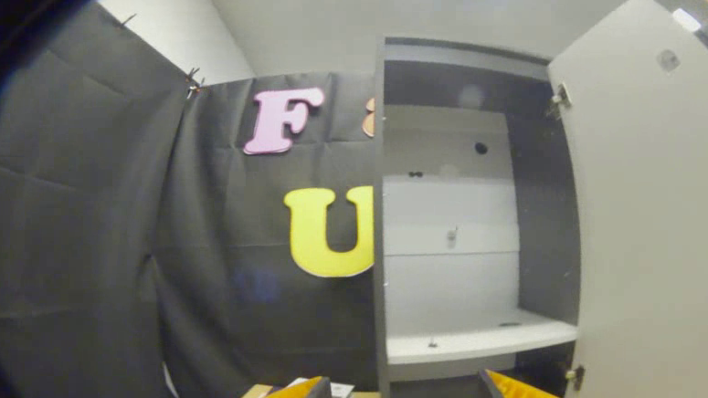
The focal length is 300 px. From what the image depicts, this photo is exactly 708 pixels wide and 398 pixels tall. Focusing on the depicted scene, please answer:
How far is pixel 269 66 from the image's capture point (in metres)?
2.509

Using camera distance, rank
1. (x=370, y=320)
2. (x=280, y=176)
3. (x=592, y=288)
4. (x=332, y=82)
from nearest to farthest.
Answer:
(x=592, y=288), (x=370, y=320), (x=280, y=176), (x=332, y=82)

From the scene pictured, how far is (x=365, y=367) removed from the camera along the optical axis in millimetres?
779

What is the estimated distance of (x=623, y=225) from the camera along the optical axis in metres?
0.283

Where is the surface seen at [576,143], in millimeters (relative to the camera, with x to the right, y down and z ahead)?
(390, -134, 407)

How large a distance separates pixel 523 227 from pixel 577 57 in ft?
1.614

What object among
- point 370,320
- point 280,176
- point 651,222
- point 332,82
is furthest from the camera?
point 332,82

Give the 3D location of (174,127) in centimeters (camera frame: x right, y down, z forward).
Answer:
(-77.7, -37.6, 104.6)

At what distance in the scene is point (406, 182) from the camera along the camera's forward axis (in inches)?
29.20

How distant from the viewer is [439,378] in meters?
0.570

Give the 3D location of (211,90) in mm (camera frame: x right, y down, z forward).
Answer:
(-676, -590, 1161)

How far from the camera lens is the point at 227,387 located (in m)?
0.749

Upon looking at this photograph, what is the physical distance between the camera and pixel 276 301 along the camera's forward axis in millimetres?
857

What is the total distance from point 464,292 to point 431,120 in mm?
543

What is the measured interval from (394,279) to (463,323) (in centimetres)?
21.1

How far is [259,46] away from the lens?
87.37 inches

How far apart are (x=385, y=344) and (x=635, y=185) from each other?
45.4cm

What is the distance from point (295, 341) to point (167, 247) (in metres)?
0.592

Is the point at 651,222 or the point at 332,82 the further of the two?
the point at 332,82

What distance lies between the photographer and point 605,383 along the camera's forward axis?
0.747ft

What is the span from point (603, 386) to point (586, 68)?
2.037ft

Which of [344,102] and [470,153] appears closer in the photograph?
[470,153]

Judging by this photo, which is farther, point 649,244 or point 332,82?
point 332,82
